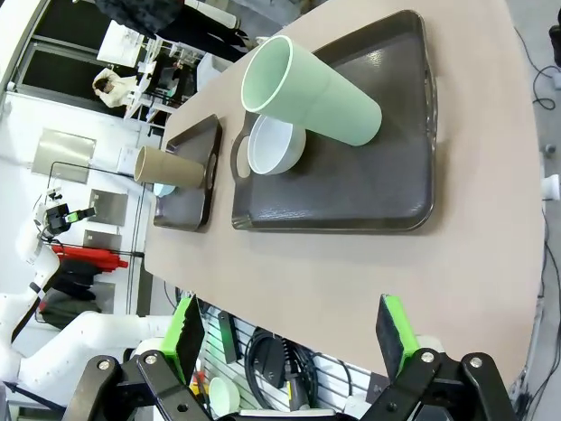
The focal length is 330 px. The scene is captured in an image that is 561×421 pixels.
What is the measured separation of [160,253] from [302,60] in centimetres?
83.5

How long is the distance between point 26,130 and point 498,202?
4.561m

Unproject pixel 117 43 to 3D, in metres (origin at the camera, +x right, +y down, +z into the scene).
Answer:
(-1.613, -1.658, 2.676)

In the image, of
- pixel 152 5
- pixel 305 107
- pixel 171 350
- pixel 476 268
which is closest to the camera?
pixel 171 350

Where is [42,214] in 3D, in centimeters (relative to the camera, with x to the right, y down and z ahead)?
(-76.8, 0.9, 85.8)

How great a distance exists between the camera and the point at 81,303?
11.515ft

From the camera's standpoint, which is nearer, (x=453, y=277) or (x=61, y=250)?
(x=453, y=277)

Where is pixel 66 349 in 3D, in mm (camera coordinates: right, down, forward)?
(-627, 401, 750)

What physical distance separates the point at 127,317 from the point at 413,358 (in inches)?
39.29

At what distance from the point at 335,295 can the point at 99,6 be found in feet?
8.213

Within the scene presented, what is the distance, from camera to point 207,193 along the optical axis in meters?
0.734

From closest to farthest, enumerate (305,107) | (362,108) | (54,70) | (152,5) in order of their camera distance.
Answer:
(305,107) < (362,108) < (152,5) < (54,70)

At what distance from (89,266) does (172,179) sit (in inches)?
140.90

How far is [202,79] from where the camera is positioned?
8.827 ft

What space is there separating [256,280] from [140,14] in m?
2.320

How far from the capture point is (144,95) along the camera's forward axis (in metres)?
2.916

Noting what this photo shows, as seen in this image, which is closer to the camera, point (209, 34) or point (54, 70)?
point (209, 34)

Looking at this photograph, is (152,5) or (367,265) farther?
(152,5)

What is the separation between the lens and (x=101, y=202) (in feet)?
12.528

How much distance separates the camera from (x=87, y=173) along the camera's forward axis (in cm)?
368.9

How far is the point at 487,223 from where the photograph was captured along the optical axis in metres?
0.269

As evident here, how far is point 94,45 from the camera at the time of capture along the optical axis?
11.616 ft

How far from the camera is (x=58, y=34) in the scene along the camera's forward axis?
3176mm
